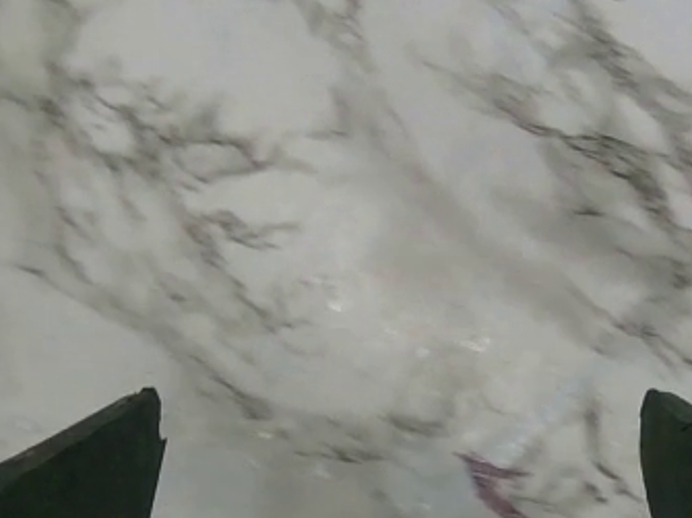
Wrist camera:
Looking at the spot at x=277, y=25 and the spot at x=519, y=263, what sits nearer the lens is the spot at x=519, y=263.
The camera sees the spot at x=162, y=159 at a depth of 279 mm.
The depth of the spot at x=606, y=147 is 252 mm.
